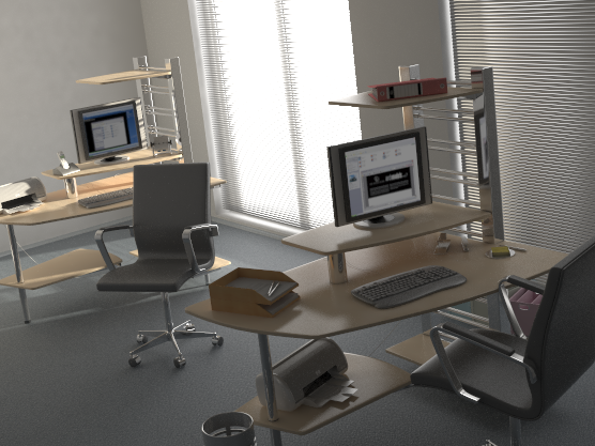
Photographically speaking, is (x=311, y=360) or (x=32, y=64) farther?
(x=32, y=64)

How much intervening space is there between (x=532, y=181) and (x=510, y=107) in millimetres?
437

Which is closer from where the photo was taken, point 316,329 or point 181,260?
point 316,329

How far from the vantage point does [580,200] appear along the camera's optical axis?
17.1 feet

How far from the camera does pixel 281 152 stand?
730 centimetres

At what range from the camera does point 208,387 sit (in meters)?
5.06

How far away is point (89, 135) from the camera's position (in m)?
6.46

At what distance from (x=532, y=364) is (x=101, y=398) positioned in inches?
101

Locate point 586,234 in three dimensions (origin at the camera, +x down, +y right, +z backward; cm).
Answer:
(6, 158, -523)

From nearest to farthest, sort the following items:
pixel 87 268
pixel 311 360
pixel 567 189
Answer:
pixel 311 360 < pixel 567 189 < pixel 87 268

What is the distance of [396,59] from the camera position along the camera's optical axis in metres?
5.93

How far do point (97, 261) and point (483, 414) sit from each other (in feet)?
10.00

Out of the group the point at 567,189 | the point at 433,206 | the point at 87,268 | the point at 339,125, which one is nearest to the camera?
the point at 433,206

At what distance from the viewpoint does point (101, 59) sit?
26.7 feet

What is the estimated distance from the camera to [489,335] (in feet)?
13.0

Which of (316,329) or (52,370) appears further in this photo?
(52,370)

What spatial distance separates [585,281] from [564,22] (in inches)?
78.6

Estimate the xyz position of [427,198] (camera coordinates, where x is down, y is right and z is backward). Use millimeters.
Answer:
(-119, 617, -4531)

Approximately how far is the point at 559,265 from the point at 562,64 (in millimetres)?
2138

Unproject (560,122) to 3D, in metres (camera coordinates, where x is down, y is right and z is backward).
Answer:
(-0.55, 1.42, -5.16)

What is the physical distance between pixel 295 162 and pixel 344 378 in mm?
3124

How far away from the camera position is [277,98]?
282 inches

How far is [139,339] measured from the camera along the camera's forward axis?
18.7 feet
